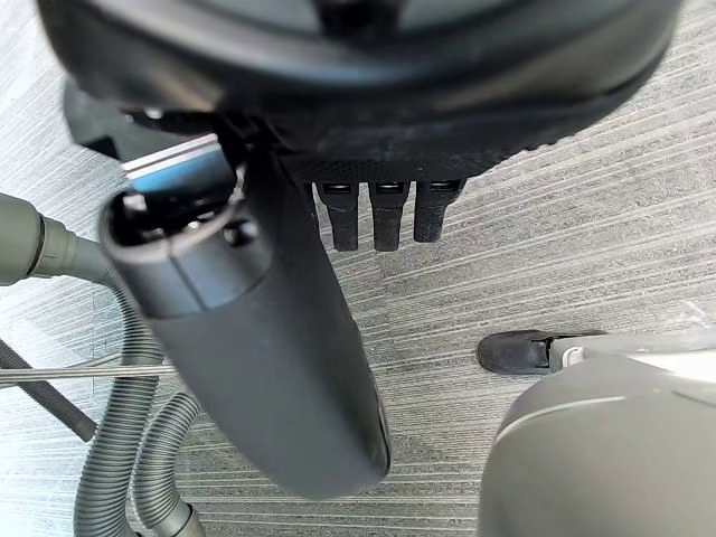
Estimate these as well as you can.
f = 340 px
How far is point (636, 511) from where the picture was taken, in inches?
3.2 in

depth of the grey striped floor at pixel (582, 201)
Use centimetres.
53.8 cm

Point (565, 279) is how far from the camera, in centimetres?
53.8 cm

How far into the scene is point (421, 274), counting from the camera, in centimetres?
63.7 cm

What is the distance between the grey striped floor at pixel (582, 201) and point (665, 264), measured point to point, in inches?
5.7 in

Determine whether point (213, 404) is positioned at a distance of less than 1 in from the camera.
no

